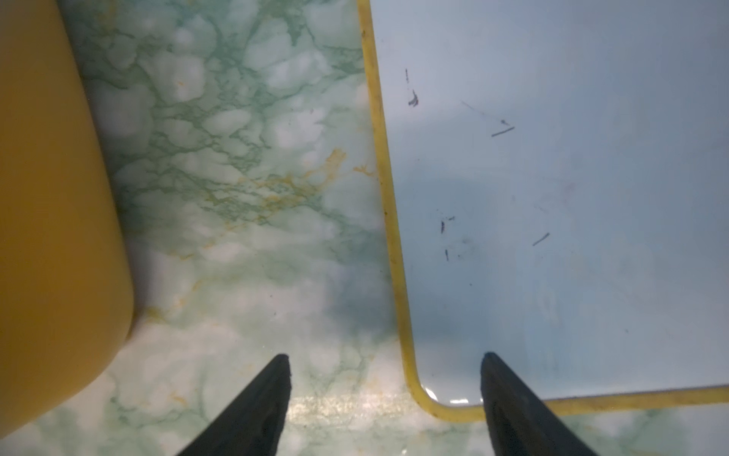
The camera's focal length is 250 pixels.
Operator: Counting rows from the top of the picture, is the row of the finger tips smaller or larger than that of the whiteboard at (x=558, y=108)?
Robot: Larger
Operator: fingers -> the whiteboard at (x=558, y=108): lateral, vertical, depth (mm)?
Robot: Right: 75 millimetres; up: 80 millimetres; forward: 54 millimetres
